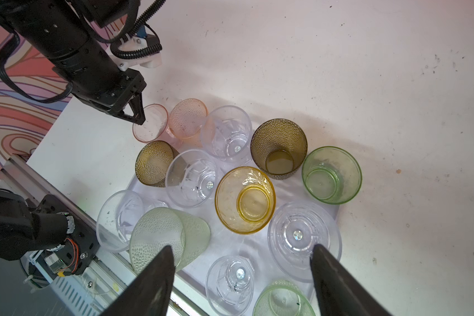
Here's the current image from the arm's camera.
gripper approach offset of the tray at (x=229, y=243): 15.8cm
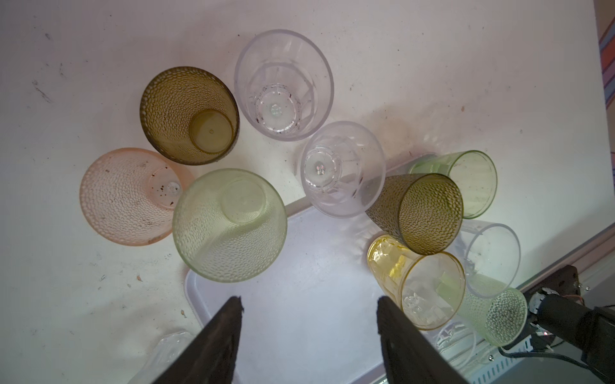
gripper approach offset of the amber tumbler at (x=413, y=192): 11.8cm
